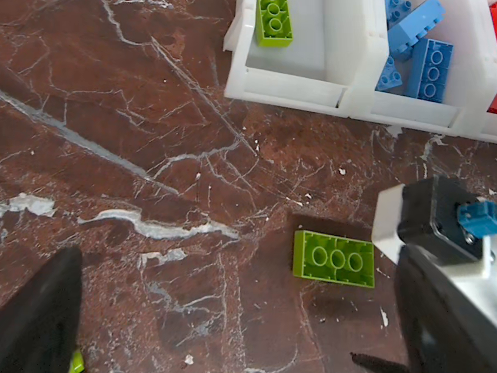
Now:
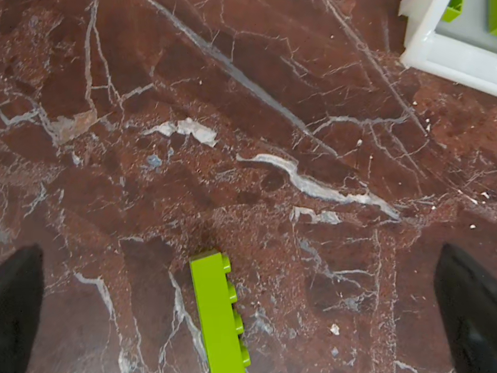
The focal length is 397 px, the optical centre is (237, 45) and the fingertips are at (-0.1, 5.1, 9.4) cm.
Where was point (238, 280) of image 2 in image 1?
[89, 344]
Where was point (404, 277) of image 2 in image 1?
[247, 290]
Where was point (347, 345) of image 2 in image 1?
[201, 370]
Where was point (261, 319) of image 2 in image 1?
out of view
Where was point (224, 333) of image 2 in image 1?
out of view
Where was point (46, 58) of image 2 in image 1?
out of view
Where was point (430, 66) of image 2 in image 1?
[248, 96]
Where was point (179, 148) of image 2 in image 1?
[13, 227]
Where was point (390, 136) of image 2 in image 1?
[225, 163]
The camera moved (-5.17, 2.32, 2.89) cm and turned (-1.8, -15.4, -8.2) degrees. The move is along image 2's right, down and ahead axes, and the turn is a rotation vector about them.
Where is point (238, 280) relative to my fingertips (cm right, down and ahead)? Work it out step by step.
Match in image 1: (89, 344)
Lens distortion: small
Corrected for the turn = (89, 344) rotated by (1.8, 15.4, 8.2) degrees = (168, 290)
Disparity in x = 168 - 238 = -70 px
Pixels from centre = 168 - 237 = -69 px
Depth = (focal length * move right - pixels from centre * move ahead) / disparity = (397 * (-5.17) - (-69) * 2.89) / (-70) = (-2052.49 - (-199.41)) / (-70) = -1853.08 / (-70) = 26.5 cm
Right of the camera ~ 0.0 cm
Down from the camera ~ 14.7 cm
From the fingertips = (right, down, depth) - fingertips = (0.0, 14.7, 26.5) - (-0.1, 5.1, 9.4) = (0.1, 9.6, 17.1) cm
Between the fingers? no
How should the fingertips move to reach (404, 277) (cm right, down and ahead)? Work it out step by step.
Match in image 1: (247, 290)
Lens distortion: small
Corrected for the turn = (247, 290) rotated by (1.8, 15.4, 8.2) degrees = (320, 287)
Disparity in x = 320 - 404 = -84 px
Pixels from centre = 320 - 237 = 83 px
Depth = (focal length * move right - pixels from centre * move ahead) / disparity = (397 * (-5.17) - 83 * 2.89) / (-84) = (-2052.49 - 239.87) / (-84) = -2292.36 / (-84) = 27.3 cm
Right of the camera ~ 11.5 cm
Down from the camera ~ 15.0 cm
From the fingertips = (right, down, depth) - fingertips = (11.5, 15.0, 27.3) - (-0.1, 5.1, 9.4) = (11.6, 9.9, 17.9) cm
Between the fingers? no
